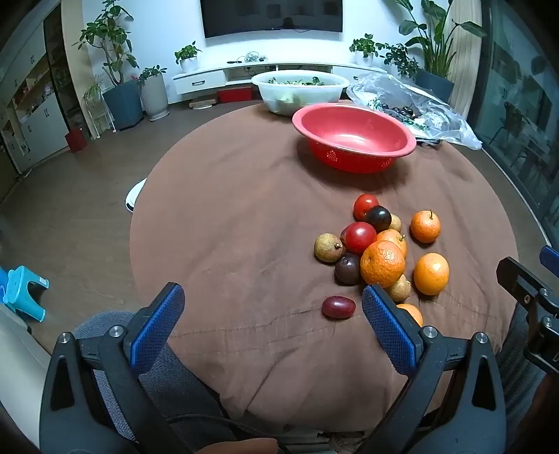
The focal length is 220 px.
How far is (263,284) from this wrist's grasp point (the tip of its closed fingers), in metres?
0.077

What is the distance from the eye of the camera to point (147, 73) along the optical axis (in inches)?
59.47

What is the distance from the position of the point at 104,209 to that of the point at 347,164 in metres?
1.447

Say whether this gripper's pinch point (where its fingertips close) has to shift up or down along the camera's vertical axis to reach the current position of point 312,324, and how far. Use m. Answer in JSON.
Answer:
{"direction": "down", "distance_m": 0.053}

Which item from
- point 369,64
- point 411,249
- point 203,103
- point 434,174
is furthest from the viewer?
point 203,103

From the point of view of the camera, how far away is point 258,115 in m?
0.503

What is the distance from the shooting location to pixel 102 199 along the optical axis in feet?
3.789

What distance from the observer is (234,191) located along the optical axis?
0.972 feet

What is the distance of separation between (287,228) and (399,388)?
0.689 feet

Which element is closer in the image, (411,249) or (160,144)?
(411,249)

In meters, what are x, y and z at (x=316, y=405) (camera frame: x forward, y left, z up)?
(0.126, -0.034, -0.144)

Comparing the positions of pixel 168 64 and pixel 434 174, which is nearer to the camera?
pixel 434 174

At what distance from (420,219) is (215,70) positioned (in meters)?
2.224

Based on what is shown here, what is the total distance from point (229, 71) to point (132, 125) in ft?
4.091

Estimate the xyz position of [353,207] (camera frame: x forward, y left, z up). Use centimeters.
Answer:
(26.8, -10.3, 2.3)

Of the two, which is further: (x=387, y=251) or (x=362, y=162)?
(x=362, y=162)

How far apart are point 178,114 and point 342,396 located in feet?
8.543

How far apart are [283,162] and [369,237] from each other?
19.9 centimetres

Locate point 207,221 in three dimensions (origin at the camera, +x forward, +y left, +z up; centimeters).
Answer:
(26.1, 8.3, 0.5)

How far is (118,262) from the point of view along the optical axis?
0.848 meters

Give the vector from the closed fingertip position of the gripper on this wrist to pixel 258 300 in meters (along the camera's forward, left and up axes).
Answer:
(0.062, 0.014, -0.035)

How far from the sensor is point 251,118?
49.1 centimetres

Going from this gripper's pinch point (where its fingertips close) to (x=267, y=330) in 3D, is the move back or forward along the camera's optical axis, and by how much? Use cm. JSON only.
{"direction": "forward", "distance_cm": 4.3}

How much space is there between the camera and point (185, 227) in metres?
0.256

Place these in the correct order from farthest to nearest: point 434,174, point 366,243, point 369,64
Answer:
point 369,64 > point 434,174 > point 366,243

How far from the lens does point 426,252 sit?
8.41 inches

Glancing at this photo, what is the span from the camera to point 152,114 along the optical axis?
187.9 centimetres
